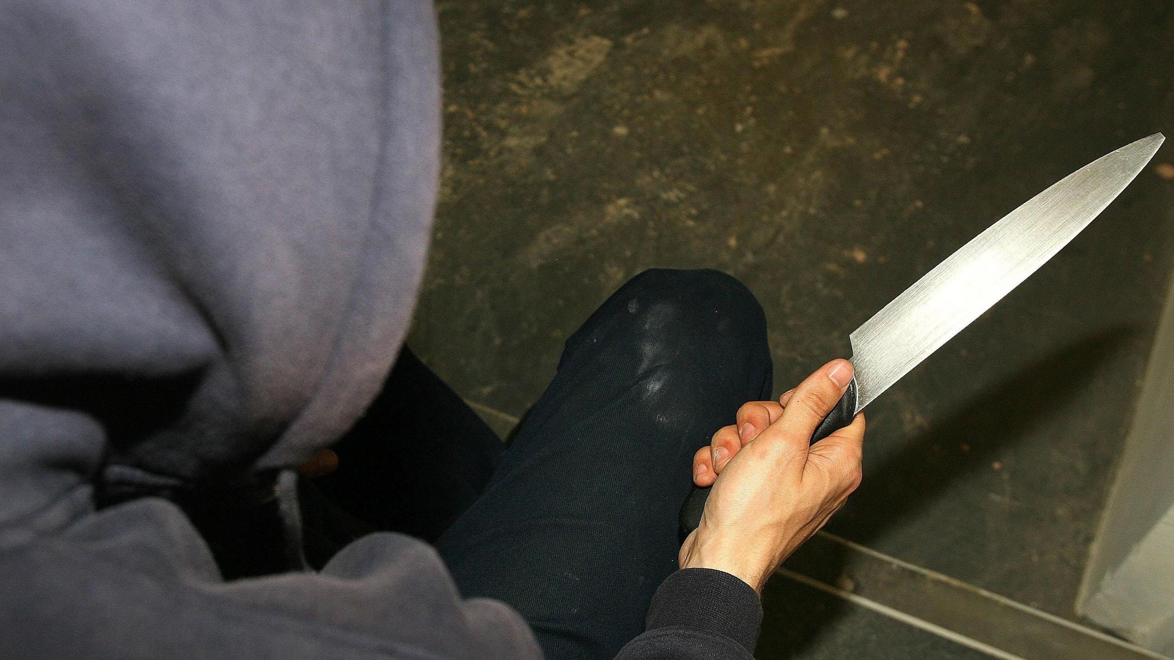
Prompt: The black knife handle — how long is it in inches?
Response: 4.6

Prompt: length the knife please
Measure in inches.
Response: 12.8

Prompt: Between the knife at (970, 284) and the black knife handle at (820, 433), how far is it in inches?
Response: 4.4

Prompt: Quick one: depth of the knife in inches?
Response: 17.1

